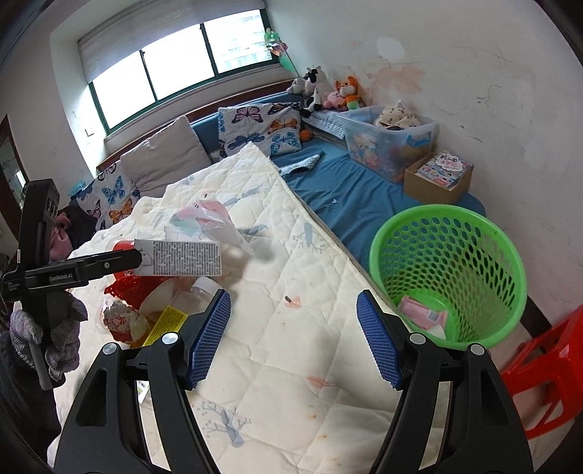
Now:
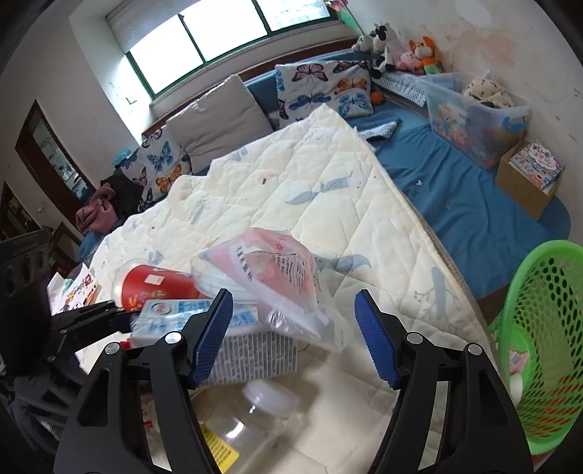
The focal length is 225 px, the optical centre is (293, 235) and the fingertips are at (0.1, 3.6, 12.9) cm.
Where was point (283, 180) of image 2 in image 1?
[218, 194]
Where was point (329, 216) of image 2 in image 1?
[244, 207]
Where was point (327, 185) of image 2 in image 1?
[246, 193]
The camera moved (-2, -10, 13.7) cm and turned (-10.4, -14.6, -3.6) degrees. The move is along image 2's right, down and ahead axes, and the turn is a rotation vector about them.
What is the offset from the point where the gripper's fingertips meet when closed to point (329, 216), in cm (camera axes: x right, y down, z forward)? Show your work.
In image 1: (244, 207)
Lens distortion: small
Corrected for the turn = (244, 207) rotated by (10.4, 14.6, 3.6) degrees = (305, 164)
Disparity in y = 164 − 216 = -52 px
Pixels from centre = 164 − 235 = -71 px
Depth = (focal length × move down − pixels from centre × move ahead) ÷ disparity = (225 × (-10) − (-71) × 13.7) ÷ (-52) = (-2250 − (-972.7)) ÷ (-52) = -1277.3 ÷ (-52) = 24.6 cm
Right of the camera = (x − centre x) × depth ÷ focal length = (329 − 293) × 24.6 ÷ 225 = 3.9 cm
Down from the camera = (y − centre y) × depth ÷ focal length = (216 − 235) × 24.6 ÷ 225 = -2.1 cm
From the fingertips = (right, down, depth) − fingertips = (3.9, -2.1, 24.6) − (0.1, 3.6, 12.9) = (3.8, -5.7, 11.7) cm
Is that point where the fingertips would close? no
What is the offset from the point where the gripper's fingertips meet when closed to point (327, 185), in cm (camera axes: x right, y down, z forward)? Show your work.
In image 1: (246, 193)
Lens distortion: small
Corrected for the turn = (246, 193) rotated by (10.4, 14.6, 3.6) degrees = (307, 149)
Disparity in y = 149 − 185 = -36 px
Pixels from centre = 149 − 235 = -86 px
Depth = (focal length × move down − pixels from centre × move ahead) ÷ disparity = (225 × (-10) − (-86) × 13.7) ÷ (-36) = (-2250 − (-1178.2)) ÷ (-36) = -1071.8 ÷ (-36) = 29.8 cm
Right of the camera ≈ 4.6 cm
Down from the camera ≈ -6.8 cm
From the fingertips = (right, down, depth) − fingertips = (4.6, -6.8, 29.8) − (0.1, 3.6, 12.9) = (4.5, -10.4, 16.9) cm
Is that point where the fingertips would close? no
